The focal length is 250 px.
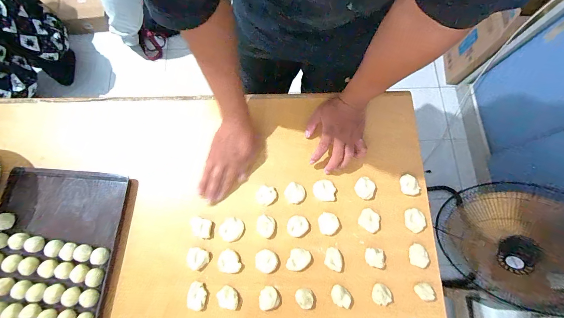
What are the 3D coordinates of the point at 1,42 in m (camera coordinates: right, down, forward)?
(-1.081, -0.449, 0.984)

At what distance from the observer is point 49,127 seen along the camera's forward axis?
23.11 inches

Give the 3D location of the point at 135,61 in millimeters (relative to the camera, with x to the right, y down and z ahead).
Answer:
(-822, -550, 1433)

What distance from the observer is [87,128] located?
0.655 metres

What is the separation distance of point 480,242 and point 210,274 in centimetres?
129.6

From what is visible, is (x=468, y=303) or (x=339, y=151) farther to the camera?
(x=468, y=303)

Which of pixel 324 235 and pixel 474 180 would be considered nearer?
pixel 324 235

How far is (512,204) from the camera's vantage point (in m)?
0.971

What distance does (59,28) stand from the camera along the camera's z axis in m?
1.222

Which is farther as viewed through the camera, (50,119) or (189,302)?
(50,119)

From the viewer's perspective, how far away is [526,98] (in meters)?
1.114

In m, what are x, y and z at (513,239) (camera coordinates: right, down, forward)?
(0.801, 0.279, 0.880)

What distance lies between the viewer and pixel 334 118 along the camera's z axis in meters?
0.508

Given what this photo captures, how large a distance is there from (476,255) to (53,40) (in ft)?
7.162

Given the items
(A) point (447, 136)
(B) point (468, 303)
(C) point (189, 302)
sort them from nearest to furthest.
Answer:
(C) point (189, 302) < (B) point (468, 303) < (A) point (447, 136)

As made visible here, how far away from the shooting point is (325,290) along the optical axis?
1.564 feet

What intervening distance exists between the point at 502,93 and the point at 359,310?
4.292 feet

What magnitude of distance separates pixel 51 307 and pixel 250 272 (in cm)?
36.3

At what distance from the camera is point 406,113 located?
0.553m

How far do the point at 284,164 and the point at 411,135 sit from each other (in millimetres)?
274

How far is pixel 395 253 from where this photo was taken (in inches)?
19.16

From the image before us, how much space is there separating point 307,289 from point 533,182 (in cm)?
109.4

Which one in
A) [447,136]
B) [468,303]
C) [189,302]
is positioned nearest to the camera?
[189,302]
